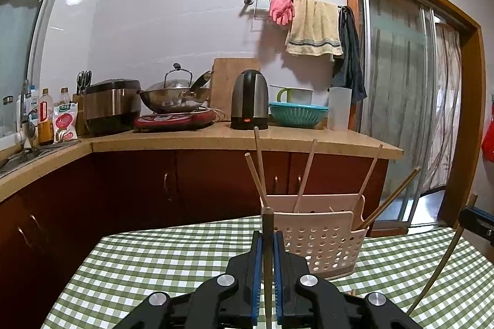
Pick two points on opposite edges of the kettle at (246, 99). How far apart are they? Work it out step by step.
Physical size: about 13.7 cm
Edges: (231, 99), (268, 100)
Size in pixels = sqrt((268 - 231)^2 + (100 - 99)^2) = 37 px
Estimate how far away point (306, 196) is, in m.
0.36
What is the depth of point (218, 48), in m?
1.00
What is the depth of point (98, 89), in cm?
61.5
